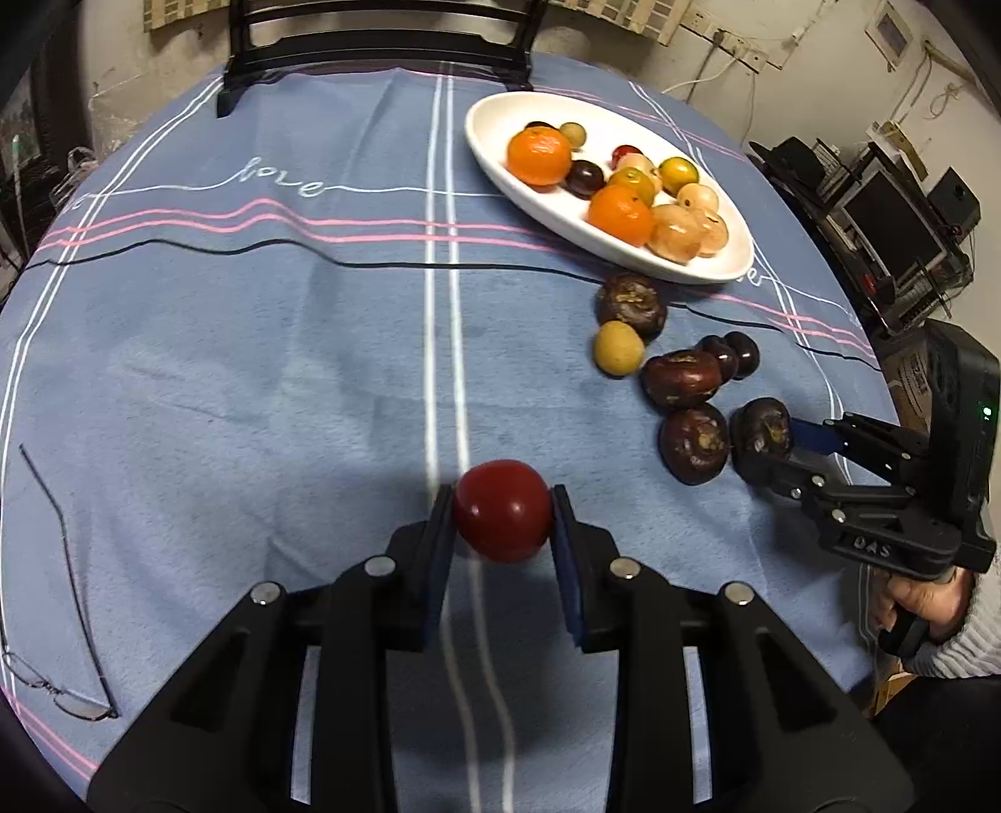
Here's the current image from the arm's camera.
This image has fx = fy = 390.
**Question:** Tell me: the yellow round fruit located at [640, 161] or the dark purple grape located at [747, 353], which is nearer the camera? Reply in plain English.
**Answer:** The dark purple grape is closer.

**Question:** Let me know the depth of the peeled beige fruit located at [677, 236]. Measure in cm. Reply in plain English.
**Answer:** The camera is 22.5 cm from the peeled beige fruit located at [677, 236].

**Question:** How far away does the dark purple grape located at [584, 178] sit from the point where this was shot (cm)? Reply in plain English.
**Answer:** Looks like 24.0 cm.

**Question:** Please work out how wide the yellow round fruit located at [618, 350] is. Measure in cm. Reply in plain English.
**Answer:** 2.7 cm

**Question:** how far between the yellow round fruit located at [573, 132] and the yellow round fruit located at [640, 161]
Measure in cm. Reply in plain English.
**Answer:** roughly 6.8 cm

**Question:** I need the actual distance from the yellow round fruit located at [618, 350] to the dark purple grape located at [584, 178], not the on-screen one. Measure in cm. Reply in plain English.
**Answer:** I'd say 14.5 cm.

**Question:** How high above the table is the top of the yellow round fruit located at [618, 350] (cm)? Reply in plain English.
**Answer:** It reaches 2.3 cm.

